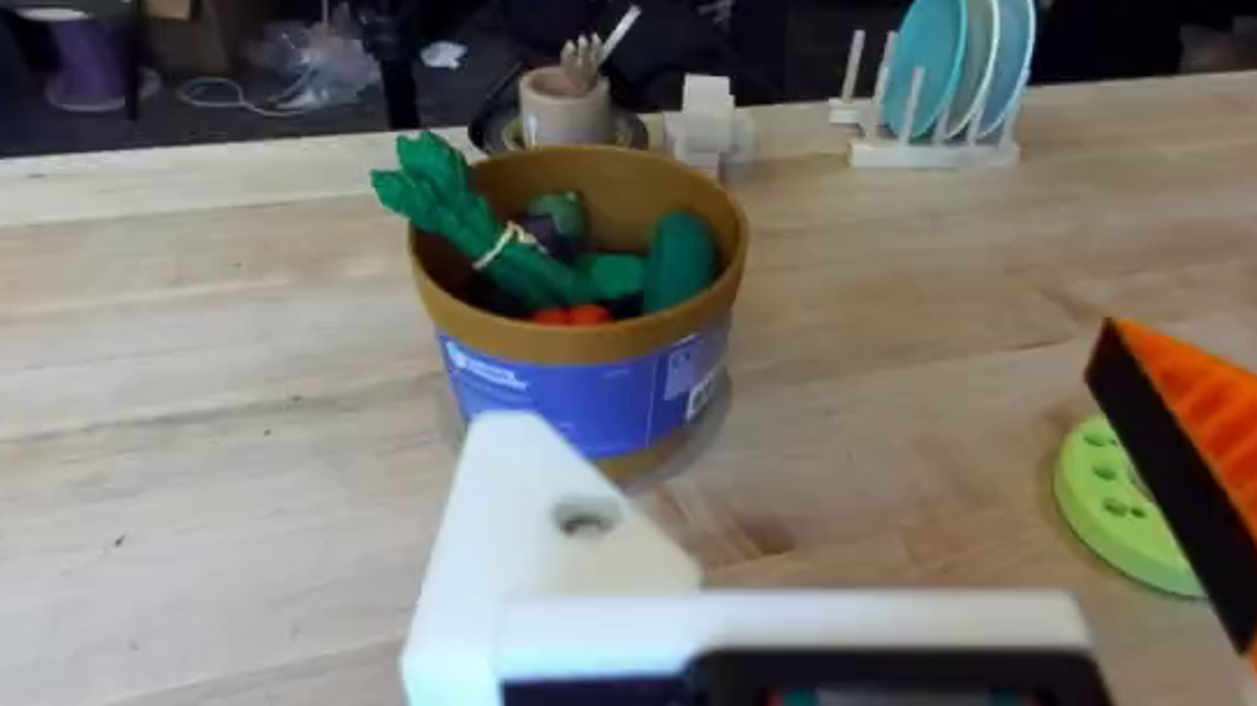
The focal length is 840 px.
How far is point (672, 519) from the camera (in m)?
0.348
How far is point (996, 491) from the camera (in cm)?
37.2
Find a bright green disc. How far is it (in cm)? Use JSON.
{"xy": [1112, 512], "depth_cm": 35.0}
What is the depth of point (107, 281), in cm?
44.8
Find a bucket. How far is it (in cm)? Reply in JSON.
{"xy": [619, 380], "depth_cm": 31.1}
